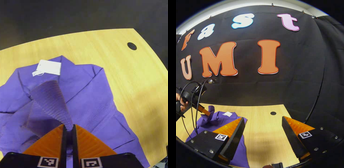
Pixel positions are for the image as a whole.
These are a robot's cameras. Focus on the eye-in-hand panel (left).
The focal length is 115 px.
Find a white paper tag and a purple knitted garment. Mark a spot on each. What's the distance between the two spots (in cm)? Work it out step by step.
White paper tag: pixel (47, 67), depth ≈ 41.9 cm
Purple knitted garment: pixel (88, 99), depth ≈ 36.7 cm
Difference in the image plane ≈ 18.9 cm
Depth difference = 41.9 − 36.7 = 5.2 cm
Straight-line distance = √(difference in the image plane² + depth difference²) = √(18.9² + 5.2²) = 19.6 cm
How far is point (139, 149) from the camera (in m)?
0.288
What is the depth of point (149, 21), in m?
0.452
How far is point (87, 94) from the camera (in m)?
0.376
